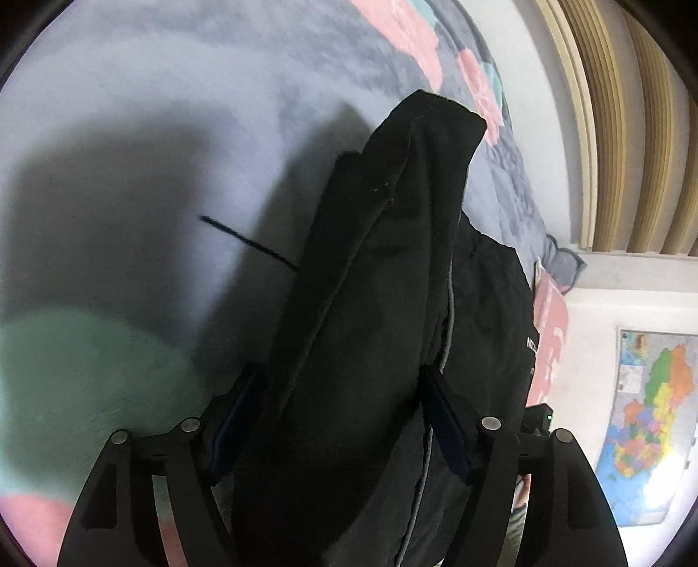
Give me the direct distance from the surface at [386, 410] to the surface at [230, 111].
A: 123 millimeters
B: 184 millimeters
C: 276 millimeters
A
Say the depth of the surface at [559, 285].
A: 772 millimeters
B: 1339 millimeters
A
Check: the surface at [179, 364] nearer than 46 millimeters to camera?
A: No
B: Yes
A
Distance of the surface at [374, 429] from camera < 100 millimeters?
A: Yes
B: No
A
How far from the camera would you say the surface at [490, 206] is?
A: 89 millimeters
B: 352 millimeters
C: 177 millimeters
B
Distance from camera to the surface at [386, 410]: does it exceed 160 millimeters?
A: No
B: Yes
A
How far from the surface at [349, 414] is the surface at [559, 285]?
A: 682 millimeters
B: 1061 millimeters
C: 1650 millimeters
B
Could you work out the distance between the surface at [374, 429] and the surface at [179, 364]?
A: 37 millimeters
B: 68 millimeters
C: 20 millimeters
B
